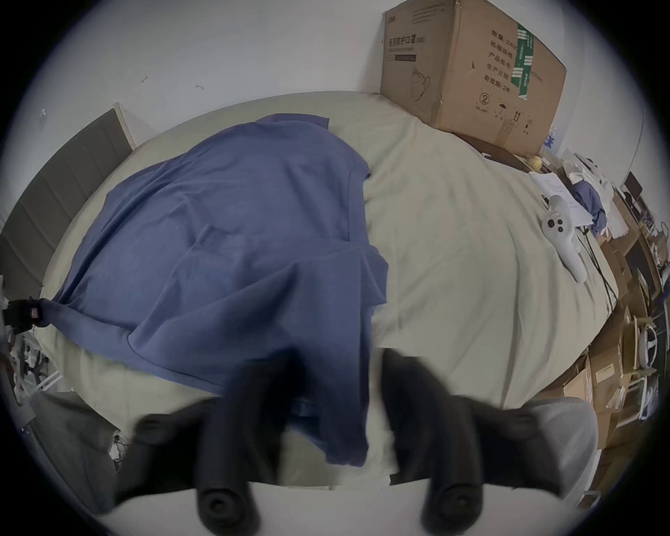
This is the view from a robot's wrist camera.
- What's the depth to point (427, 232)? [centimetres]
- 19.0 cm
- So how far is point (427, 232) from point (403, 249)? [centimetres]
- 4.0 cm
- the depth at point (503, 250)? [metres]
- 0.183 m
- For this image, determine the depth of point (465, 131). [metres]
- 0.418 m
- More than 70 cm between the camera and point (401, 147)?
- no
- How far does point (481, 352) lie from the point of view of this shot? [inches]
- 4.9 in
